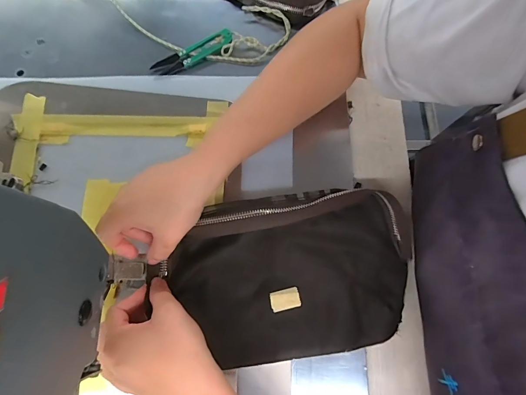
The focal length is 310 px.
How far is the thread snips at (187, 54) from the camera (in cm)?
37.4
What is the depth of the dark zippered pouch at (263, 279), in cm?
29.1
